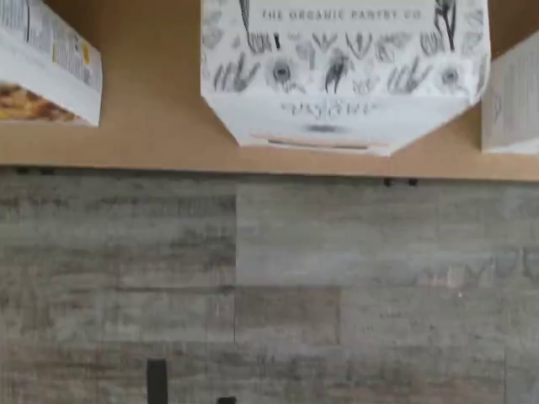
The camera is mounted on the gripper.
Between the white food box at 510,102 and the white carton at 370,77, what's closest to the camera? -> white carton
